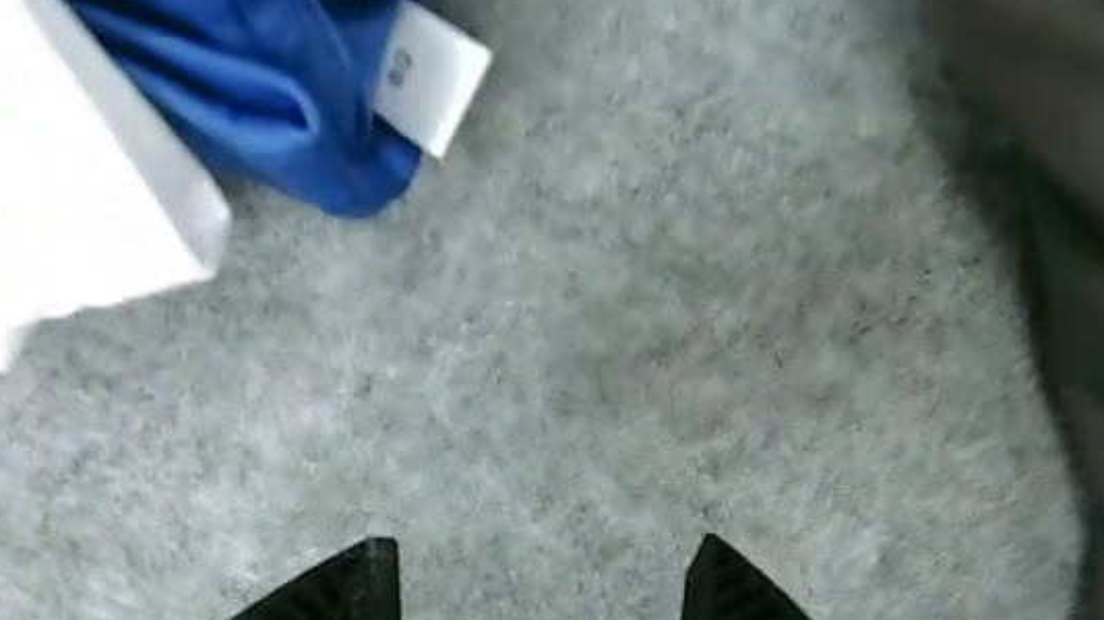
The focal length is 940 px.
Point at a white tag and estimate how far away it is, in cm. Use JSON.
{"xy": [433, 71], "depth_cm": 11.4}
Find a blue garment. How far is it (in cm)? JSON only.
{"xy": [261, 69], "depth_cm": 9.4}
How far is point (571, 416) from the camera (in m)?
0.166
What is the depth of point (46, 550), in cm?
17.8
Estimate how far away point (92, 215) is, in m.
0.104
